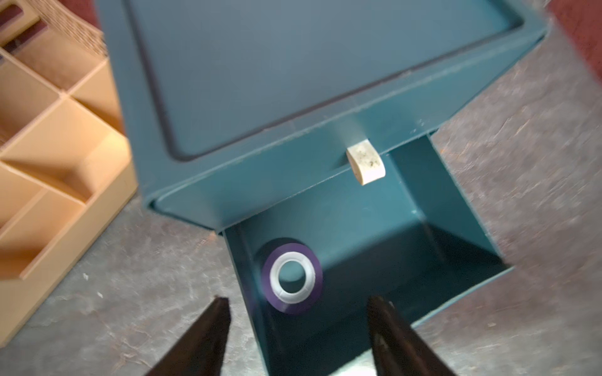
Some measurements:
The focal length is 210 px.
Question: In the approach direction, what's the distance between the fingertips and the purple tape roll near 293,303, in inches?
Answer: about 2.4 inches

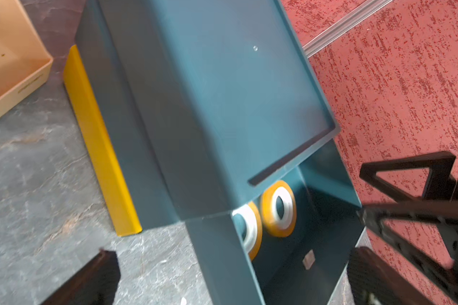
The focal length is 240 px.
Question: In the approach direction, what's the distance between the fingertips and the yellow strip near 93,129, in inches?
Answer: about 6.7 inches

